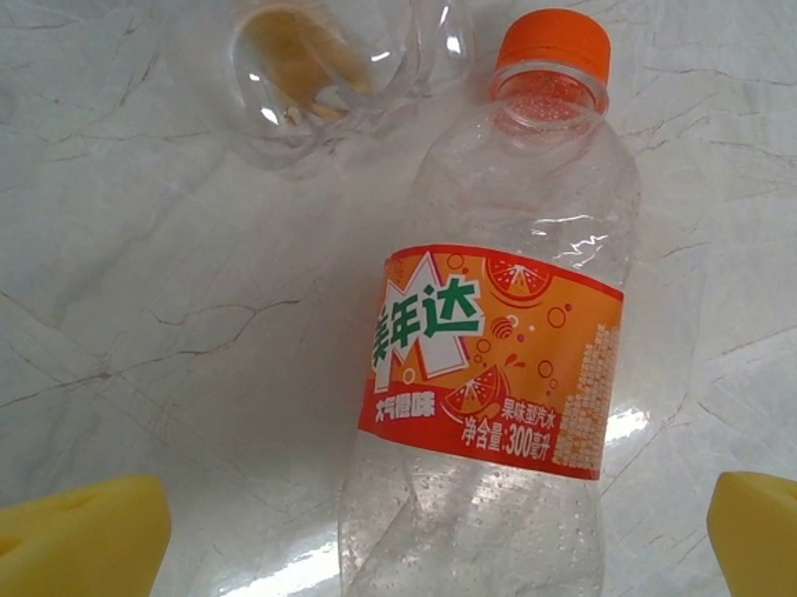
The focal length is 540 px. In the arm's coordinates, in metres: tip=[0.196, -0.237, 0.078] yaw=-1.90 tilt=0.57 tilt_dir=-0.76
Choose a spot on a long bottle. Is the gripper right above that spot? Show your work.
Long bottle: at (470, 516)
Going straight down, the gripper lands at: (417, 479)
Gap right in the picture: about 0.010 m
Gap up in the picture: about -0.007 m
Picture right, in the arm's axes = (cos(yaw), sin(yaw)) = (cos(-1.90), sin(-1.90)) = (-0.323, -0.946)
Picture up, in the arm's axes = (-sin(yaw), cos(yaw)) = (0.946, -0.323)
Move = gap right * picture right + gap up * picture up = 0.010 * (-0.323, -0.946) + (-0.007) * (0.946, -0.323) = (-0.010, -0.007) m
Goal = tip + move = (0.196, -0.237) + (-0.010, -0.007) = (0.186, -0.244) m
Distance to move = sqrt((-0.010)^2 + (-0.007)^2) = 0.012 m
Lined up (within 0.02 m)? 0.012 < 0.02, so yes
